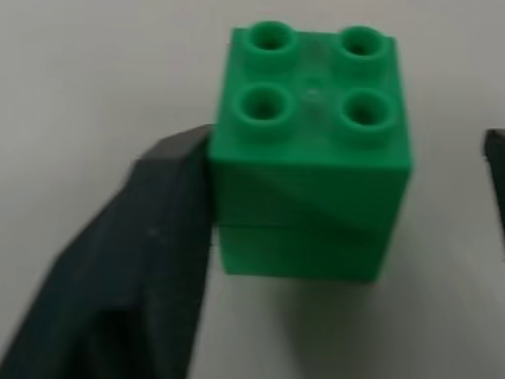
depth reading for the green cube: 3.2 inches
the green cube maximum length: 1.8 inches
